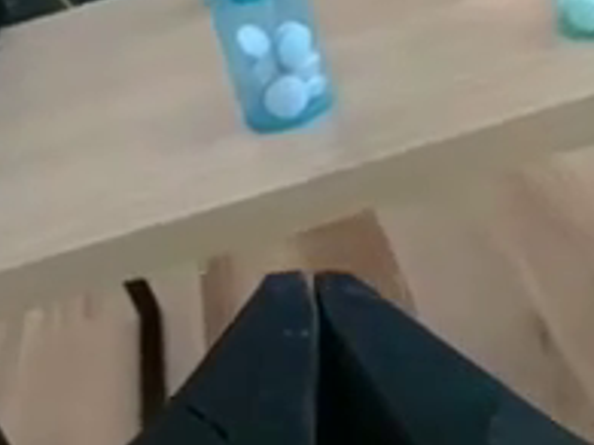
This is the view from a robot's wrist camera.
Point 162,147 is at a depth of 24.3 cm.
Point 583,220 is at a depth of 43.5 cm.
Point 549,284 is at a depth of 40.1 cm.
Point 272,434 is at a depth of 7.0 cm.
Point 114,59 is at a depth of 31.3 cm.
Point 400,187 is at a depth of 21.2 cm.
